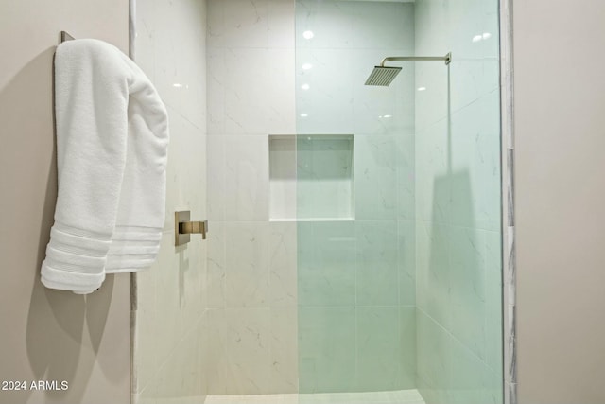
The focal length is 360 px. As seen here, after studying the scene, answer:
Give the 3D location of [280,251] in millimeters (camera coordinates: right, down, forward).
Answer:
(-118, 262, 1910)

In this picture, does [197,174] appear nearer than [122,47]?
No

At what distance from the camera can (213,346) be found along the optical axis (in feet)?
6.20

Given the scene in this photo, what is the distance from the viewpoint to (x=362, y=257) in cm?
120

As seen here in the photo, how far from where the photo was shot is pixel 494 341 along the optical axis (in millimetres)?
1152

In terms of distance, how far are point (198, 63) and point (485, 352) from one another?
172 cm

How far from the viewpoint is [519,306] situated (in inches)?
43.6

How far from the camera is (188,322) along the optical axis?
1574mm

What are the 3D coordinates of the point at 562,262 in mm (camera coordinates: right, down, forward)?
(762, 177, 1048)

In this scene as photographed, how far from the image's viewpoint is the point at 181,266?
1.49 metres

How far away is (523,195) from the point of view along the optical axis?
1.10 meters

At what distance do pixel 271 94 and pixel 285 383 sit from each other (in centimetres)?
152

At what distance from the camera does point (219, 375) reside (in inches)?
74.0

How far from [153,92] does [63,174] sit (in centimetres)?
25

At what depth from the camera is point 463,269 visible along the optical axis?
3.92 feet

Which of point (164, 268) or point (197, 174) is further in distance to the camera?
point (197, 174)

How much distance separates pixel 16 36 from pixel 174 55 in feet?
2.97

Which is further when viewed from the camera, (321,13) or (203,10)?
(203,10)

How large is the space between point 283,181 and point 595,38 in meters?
1.35

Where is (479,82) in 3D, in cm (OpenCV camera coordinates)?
(58, -39, 117)

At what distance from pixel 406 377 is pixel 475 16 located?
121cm

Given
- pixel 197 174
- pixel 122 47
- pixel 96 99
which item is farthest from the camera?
pixel 197 174

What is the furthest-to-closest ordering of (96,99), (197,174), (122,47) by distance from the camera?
(197,174), (122,47), (96,99)
